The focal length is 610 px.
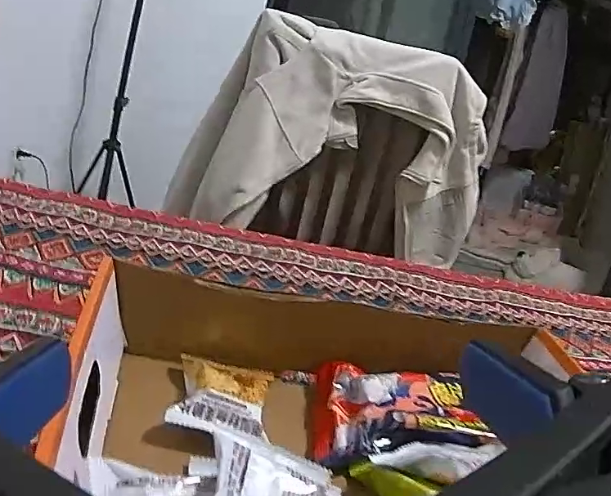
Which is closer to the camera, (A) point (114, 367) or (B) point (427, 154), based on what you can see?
(A) point (114, 367)

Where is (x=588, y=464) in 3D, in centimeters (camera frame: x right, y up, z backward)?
(4.1, -3.2, -7.9)

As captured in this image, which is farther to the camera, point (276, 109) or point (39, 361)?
point (276, 109)

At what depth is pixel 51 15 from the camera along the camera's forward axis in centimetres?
133.3

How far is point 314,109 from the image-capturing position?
1161 millimetres

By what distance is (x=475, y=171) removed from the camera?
1239 mm

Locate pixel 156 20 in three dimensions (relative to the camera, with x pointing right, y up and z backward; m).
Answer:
(-0.435, 0.668, -1.674)

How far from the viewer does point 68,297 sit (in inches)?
17.80

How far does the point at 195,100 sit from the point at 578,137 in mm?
2989

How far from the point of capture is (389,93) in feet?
3.828

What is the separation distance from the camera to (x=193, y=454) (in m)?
0.338

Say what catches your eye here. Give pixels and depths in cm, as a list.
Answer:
- red packet (392, 403): 38.1 cm
- open cardboard box (321, 315): 42.1 cm

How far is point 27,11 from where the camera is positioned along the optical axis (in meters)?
1.192

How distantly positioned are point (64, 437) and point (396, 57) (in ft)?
3.530

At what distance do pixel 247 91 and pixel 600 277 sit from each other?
2227 mm

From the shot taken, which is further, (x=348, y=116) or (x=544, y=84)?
(x=544, y=84)

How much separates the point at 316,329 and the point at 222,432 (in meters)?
0.113

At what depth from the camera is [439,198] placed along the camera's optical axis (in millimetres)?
1239
